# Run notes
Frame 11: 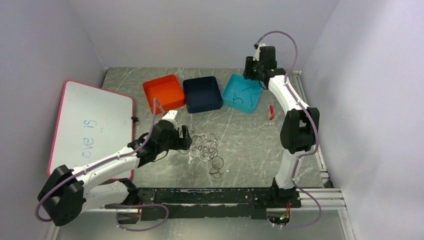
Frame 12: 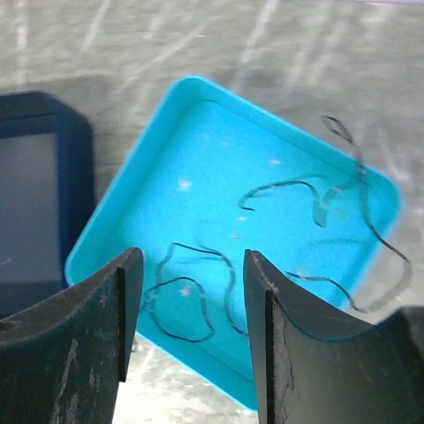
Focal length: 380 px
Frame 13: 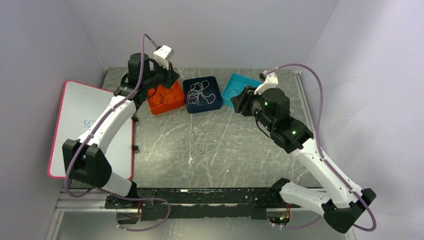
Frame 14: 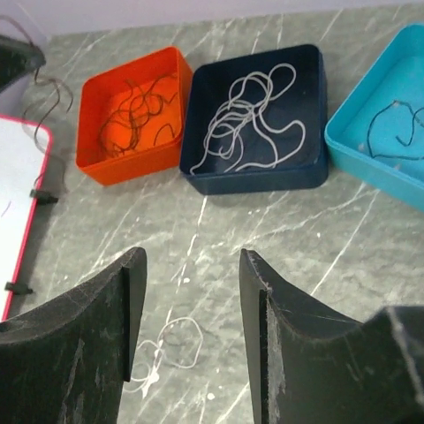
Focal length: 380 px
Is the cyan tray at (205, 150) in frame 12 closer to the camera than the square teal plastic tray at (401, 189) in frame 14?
yes
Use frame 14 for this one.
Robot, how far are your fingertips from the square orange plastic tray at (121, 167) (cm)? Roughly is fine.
about 45cm
